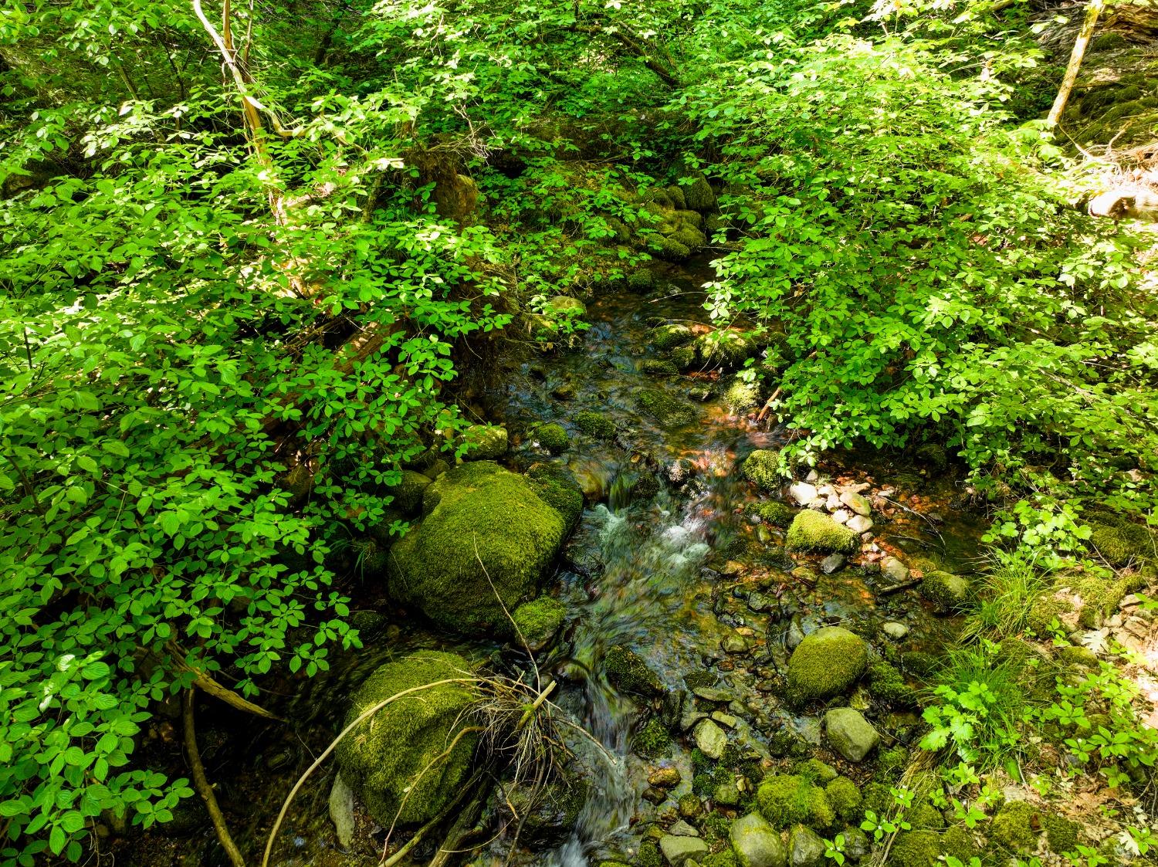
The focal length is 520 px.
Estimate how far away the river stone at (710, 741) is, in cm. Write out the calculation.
Edge pixels: (694, 726), (724, 752)
Actual size ≈ 28.8 cm
Size in the image = √((724 - 694)² + (752 - 726)²) = 40 px
Depth = focal length × actual size / size in the image = 520 × 28.8 / 40 = 374.4 cm
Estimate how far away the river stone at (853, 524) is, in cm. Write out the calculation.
Edge pixels: (833, 515), (871, 527)
Actual size ≈ 40.4 cm
Size in the image = √((871 - 833)² + (527 - 515)²) = 40 px
Depth = focal length × actual size / size in the image = 520 × 40.4 / 40 = 525.2 cm
